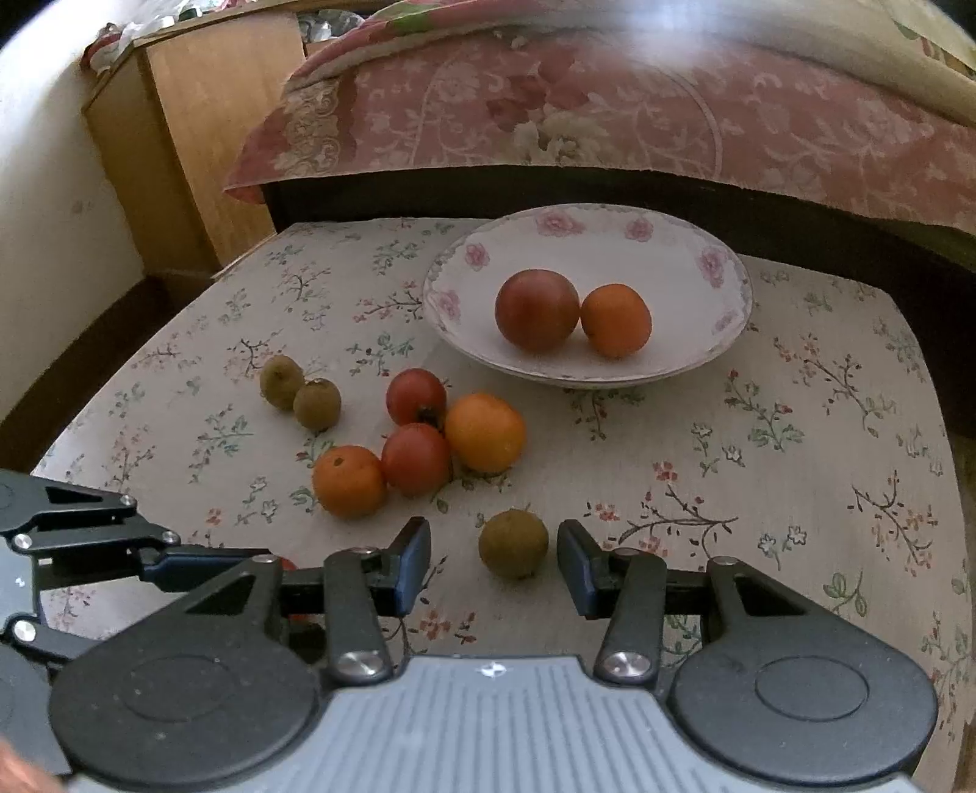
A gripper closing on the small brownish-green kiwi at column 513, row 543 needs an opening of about 2.4 centimeters.
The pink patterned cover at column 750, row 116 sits 21.4 centimeters from the camera.
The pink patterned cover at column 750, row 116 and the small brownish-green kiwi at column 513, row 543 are 30.2 centimeters apart.
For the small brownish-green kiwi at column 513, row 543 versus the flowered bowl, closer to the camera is the small brownish-green kiwi.
